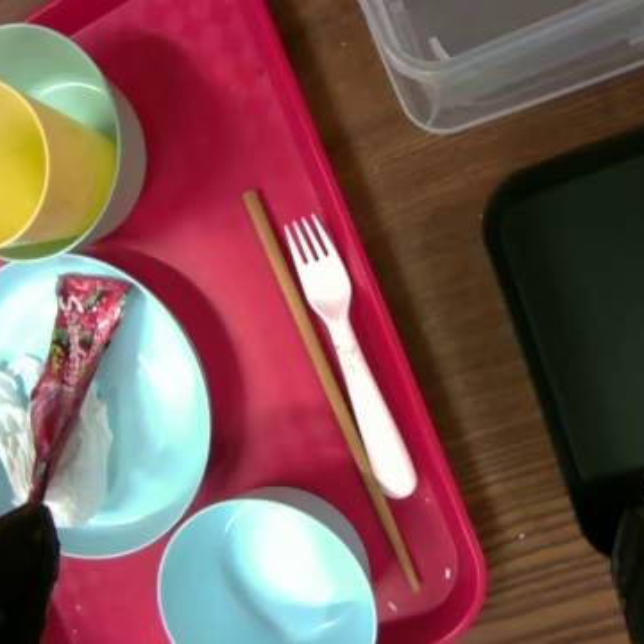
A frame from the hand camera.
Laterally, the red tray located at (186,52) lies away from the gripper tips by 0.083 m to the left.
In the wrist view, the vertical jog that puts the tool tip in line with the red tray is 0.073 m up.
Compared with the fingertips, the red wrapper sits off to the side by 0.142 m to the left.
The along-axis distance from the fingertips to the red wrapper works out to 0.238 m.
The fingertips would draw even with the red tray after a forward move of 0.278 m.
